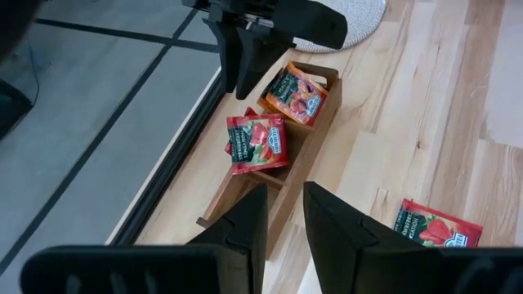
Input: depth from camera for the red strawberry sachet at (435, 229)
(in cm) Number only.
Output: 27.6
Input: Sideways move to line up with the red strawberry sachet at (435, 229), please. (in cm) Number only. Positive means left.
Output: -17.0
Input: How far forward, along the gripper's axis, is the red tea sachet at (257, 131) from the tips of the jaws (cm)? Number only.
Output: 20.6
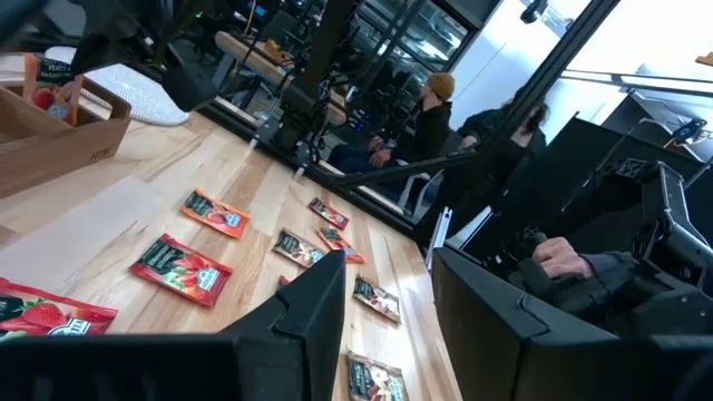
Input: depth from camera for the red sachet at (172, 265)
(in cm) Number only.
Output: 32.5
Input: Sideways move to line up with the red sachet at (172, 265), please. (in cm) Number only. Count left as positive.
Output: +18.0
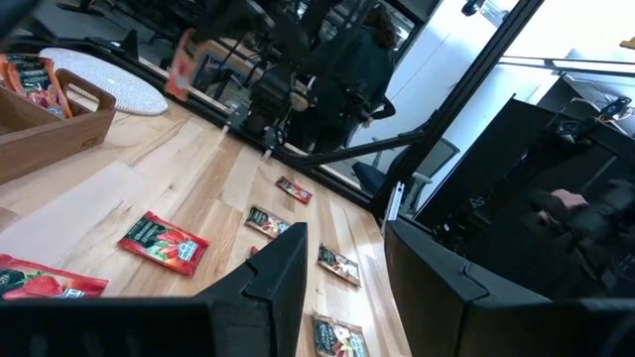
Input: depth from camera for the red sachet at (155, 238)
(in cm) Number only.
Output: 32.7
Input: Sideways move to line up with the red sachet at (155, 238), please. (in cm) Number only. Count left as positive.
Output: +17.9
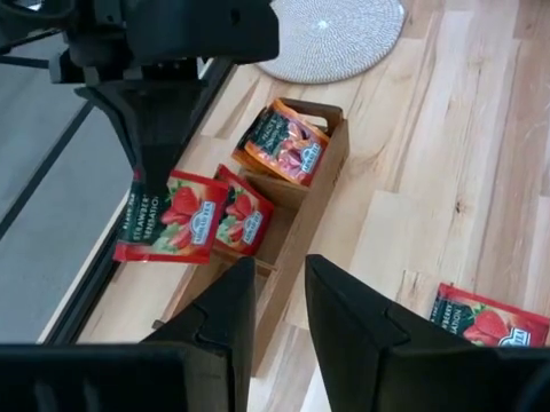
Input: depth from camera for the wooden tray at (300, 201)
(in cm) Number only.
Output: 34.1
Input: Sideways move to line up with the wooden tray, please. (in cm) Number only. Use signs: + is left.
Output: -3.7
